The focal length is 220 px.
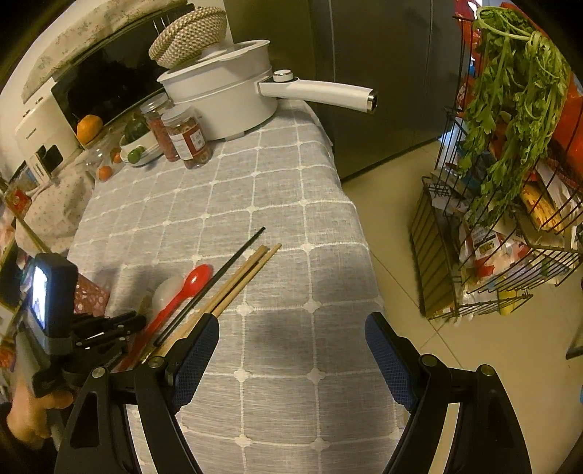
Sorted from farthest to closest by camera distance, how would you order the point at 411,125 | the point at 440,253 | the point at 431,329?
the point at 411,125
the point at 431,329
the point at 440,253

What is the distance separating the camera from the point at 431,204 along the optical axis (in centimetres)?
39.4

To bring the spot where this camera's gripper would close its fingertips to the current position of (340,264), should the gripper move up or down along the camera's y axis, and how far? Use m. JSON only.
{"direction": "up", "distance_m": 0.028}

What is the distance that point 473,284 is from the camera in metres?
0.267

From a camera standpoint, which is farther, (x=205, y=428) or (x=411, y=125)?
(x=411, y=125)

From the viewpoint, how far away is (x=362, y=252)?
0.246m

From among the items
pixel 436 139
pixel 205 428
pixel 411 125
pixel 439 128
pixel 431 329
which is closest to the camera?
pixel 205 428

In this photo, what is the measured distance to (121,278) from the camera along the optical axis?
27.0 centimetres

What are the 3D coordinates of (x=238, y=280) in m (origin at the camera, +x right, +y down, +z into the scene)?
(-0.060, 0.027, 0.242)

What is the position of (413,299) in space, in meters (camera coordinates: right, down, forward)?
(0.309, 0.111, 0.513)

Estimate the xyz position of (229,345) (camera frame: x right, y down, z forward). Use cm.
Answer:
(-6.6, 9.1, 21.2)

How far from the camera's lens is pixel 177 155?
1.267 ft

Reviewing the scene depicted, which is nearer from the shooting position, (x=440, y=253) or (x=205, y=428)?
(x=205, y=428)

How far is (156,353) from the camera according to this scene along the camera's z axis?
8.18 inches

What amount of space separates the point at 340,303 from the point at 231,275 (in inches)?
4.99

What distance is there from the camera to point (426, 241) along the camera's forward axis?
1.474 feet

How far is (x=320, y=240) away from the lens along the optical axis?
0.259m

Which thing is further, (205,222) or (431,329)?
(431,329)

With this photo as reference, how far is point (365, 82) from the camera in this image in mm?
412

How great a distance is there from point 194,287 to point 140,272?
0.112 meters

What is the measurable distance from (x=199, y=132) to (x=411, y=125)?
0.735 m

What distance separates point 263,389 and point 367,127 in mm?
681

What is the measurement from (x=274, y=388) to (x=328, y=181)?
0.871 feet

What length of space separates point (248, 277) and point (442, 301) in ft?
1.177

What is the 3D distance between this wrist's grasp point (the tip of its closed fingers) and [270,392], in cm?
10.7

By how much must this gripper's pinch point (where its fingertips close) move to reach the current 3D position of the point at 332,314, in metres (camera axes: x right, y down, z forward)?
(0.038, 0.020, 0.084)

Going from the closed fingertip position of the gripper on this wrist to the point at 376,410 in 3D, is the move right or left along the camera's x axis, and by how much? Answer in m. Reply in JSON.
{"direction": "right", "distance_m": 0.074}
